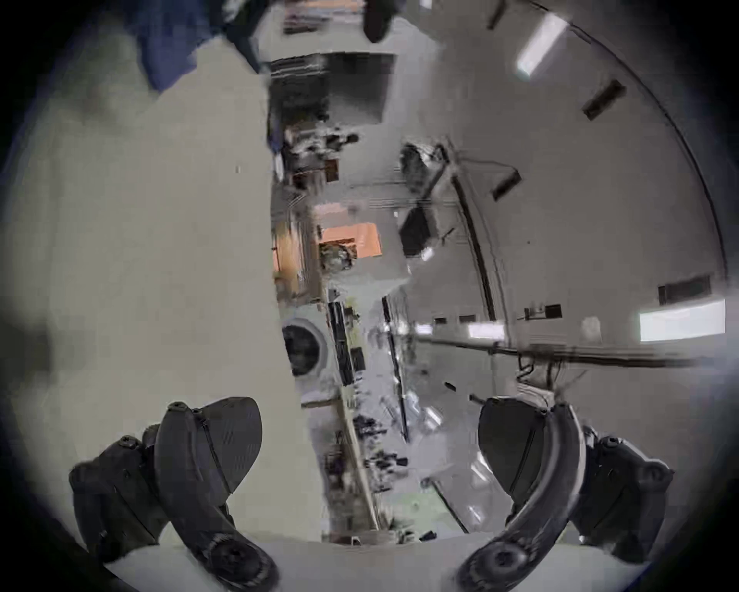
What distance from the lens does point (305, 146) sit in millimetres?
3103

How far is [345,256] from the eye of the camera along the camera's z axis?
1749 mm

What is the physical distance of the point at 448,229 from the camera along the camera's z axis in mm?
7504

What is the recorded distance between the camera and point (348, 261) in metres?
1.755

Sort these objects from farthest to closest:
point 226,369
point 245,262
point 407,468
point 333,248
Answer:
point 407,468, point 333,248, point 245,262, point 226,369

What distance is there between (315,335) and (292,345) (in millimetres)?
179

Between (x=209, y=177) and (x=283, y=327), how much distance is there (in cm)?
116.3

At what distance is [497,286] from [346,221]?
482.8 cm

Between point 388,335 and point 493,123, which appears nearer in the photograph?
point 493,123

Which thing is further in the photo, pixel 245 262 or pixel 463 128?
pixel 463 128

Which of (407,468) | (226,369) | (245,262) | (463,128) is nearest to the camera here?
(226,369)

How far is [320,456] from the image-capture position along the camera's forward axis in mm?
3460

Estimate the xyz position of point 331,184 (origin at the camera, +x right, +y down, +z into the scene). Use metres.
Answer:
(-1.123, -3.316, 5.942)

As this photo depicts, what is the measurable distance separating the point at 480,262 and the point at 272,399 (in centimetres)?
437.5

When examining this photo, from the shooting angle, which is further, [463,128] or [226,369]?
[463,128]

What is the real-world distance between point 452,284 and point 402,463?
20.885 ft

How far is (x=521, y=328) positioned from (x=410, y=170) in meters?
5.287

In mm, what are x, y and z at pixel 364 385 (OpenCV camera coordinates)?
(-217, 3694, 8519)

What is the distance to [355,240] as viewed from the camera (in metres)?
7.076

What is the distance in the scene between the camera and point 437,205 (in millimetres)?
6954

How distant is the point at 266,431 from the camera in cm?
47.3

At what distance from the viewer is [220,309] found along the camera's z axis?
1.310 ft

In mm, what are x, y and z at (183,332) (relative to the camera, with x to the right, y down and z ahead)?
(-293, 58, 260)
